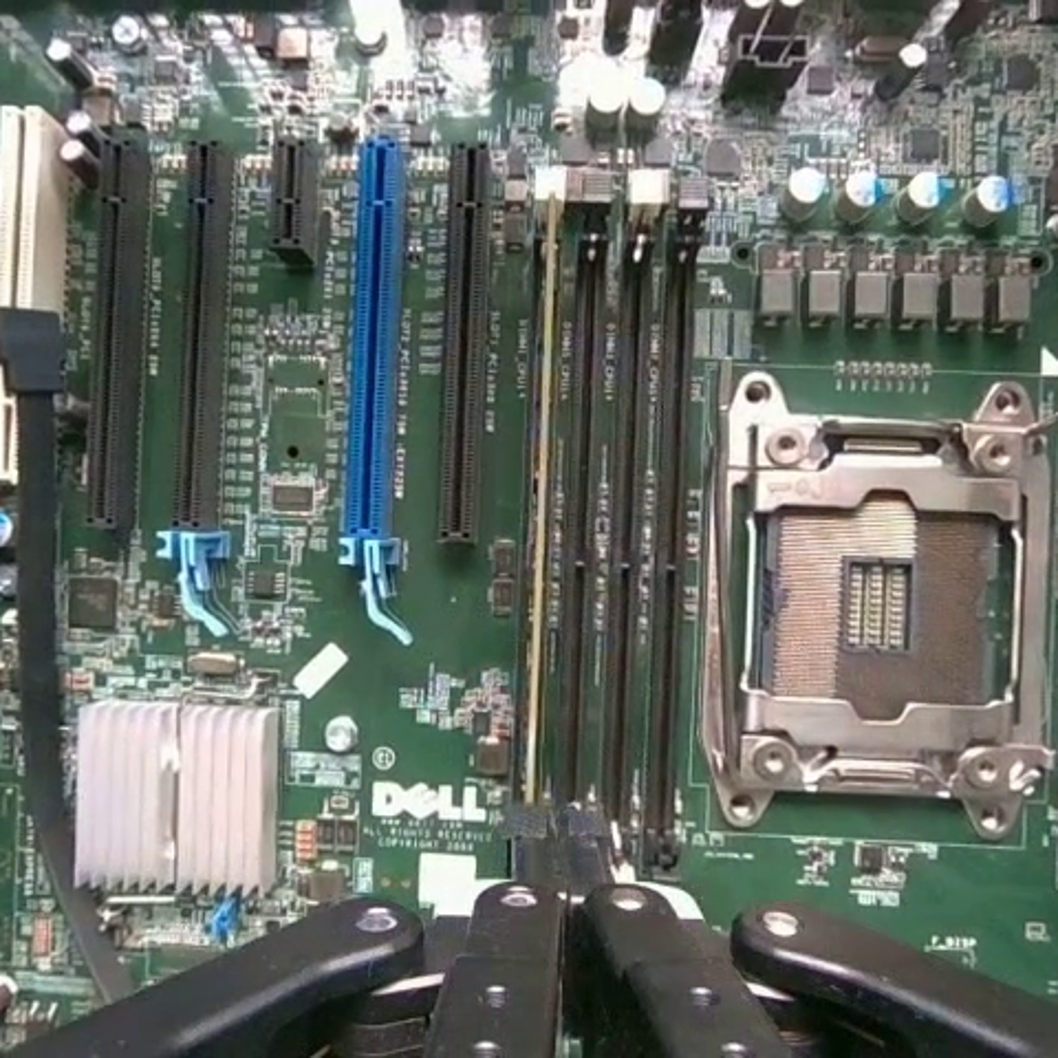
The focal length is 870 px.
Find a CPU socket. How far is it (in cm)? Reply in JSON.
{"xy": [880, 545], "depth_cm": 19.4}
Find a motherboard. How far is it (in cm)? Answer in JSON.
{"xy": [567, 380], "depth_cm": 19.9}
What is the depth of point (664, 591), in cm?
19.7
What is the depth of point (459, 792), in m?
0.202
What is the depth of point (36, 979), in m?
0.207
